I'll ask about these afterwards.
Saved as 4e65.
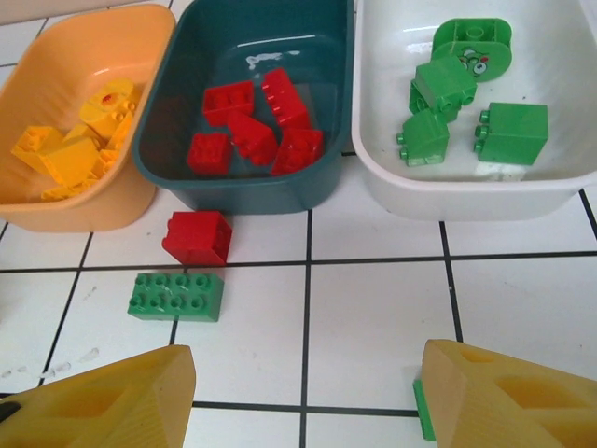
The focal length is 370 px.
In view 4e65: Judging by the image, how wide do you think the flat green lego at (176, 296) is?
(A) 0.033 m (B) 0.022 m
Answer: A
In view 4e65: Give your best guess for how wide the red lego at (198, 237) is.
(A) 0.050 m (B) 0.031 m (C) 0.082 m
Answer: A
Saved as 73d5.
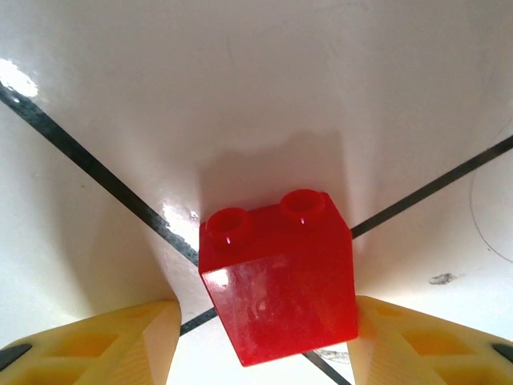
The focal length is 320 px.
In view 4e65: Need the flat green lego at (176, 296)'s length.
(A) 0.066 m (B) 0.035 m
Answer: A
